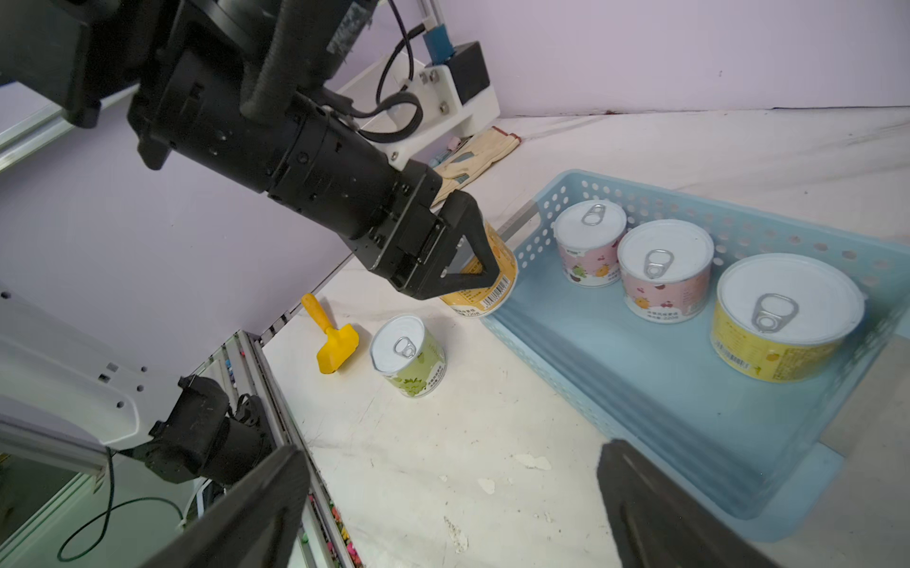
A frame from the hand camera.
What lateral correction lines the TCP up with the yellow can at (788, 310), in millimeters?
241 mm right
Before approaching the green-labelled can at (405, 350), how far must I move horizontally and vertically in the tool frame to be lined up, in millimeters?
52 mm left, 144 mm down
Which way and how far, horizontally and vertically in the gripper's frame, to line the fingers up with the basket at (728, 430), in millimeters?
216 mm right, 124 mm down
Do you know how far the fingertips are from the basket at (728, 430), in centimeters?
27.3 cm
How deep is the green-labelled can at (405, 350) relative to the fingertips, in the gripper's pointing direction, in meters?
0.228 m
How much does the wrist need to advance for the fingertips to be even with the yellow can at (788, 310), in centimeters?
13.4 cm
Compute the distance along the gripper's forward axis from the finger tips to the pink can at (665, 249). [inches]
8.6 in
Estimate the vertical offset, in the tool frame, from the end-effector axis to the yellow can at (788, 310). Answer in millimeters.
34 mm down
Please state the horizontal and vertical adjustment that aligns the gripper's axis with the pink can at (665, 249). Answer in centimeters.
20.0 cm right, 2.4 cm down
